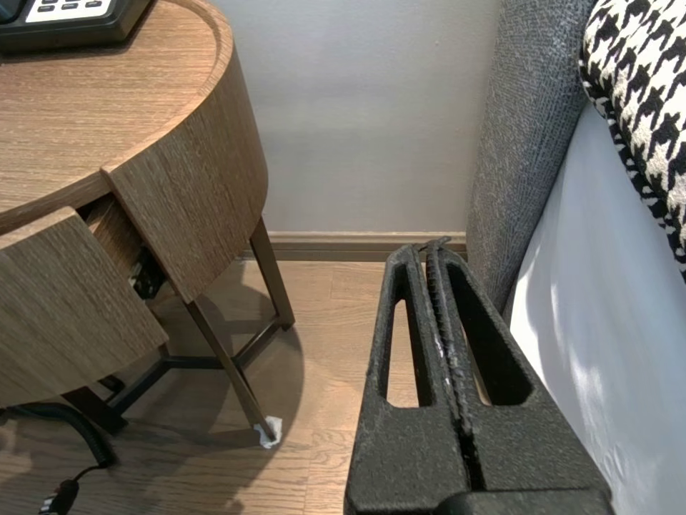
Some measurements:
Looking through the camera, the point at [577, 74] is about 0.323 metres away.
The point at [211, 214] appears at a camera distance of 0.402 metres.
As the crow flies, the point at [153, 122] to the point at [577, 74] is 0.314 metres.
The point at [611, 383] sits 0.310 metres from the camera.
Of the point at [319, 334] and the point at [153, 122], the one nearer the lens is the point at [153, 122].
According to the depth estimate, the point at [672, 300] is 0.248 metres from the camera.
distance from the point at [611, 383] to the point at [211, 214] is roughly 0.337 metres
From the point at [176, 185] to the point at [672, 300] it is 0.338 metres.
